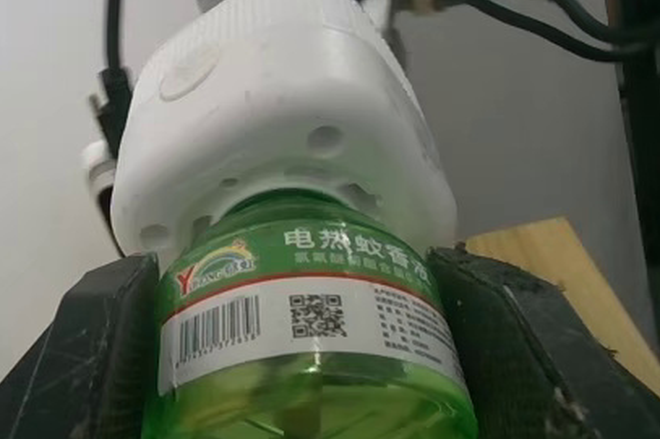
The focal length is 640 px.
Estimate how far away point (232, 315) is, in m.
0.074
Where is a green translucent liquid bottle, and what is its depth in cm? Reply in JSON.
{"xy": [312, 402], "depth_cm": 6.9}
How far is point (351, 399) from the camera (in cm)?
6.9
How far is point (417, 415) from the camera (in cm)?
7.3
